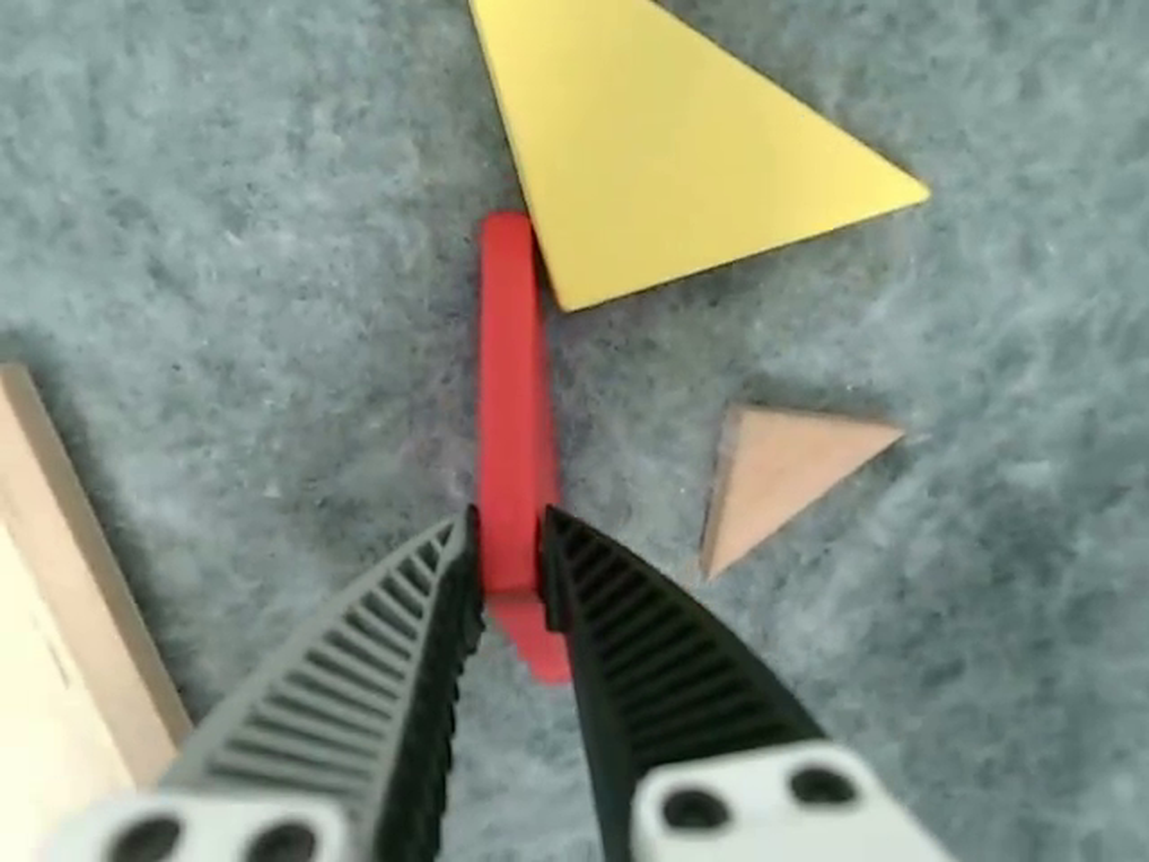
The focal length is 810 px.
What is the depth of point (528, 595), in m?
0.115
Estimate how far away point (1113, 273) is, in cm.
14.2
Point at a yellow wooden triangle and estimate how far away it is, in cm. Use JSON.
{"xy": [665, 137], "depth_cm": 12.4}
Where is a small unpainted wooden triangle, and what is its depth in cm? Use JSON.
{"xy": [781, 469], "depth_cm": 14.8}
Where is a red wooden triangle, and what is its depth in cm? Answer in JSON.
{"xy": [514, 413], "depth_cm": 12.0}
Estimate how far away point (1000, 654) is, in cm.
17.2
